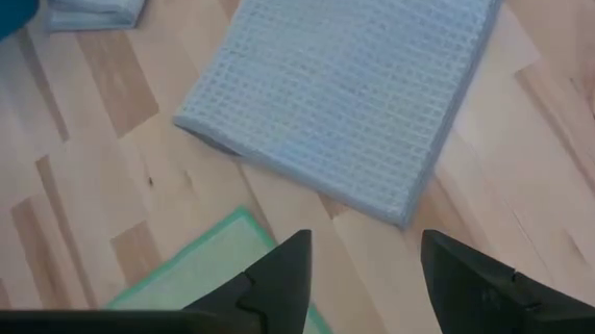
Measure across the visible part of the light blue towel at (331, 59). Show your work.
True span ≈ 18.6 cm
Edges: (234, 17), (455, 113)
Apparent span = √((455 - 234)² + (113 - 17)²) = 241 px
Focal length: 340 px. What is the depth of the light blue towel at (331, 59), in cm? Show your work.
Distance from the camera = focal length · true span / apparent span = 340 · 18.6 / 241 = 26.2 cm
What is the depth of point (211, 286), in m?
0.26
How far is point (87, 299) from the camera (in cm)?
28.2
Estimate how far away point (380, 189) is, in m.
0.23
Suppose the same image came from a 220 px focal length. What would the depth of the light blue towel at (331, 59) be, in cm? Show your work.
Distance from the camera = focal length · true span / apparent span = 220 · 18.6 / 241 = 17.0 cm
